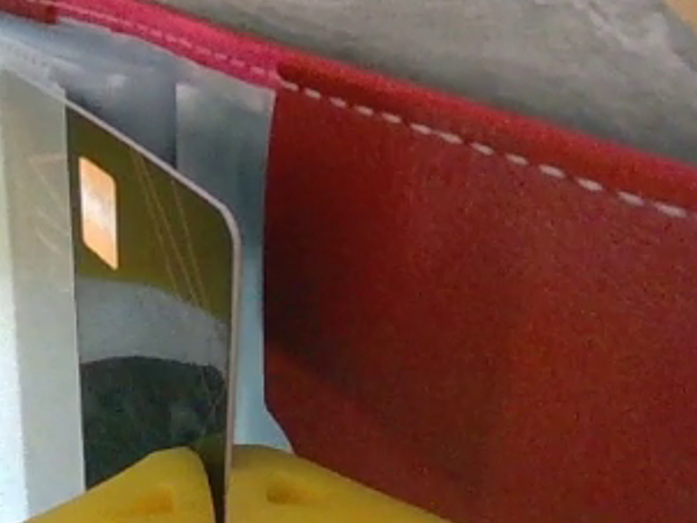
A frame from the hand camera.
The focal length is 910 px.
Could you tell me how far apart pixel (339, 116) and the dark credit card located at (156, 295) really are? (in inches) 1.1 inches
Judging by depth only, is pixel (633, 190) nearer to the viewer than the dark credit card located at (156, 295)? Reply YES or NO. YES
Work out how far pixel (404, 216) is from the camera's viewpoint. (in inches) 3.4 inches
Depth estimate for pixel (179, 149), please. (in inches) 4.0 inches
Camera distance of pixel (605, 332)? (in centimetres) 7.9 centimetres
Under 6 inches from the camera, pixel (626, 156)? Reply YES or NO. YES
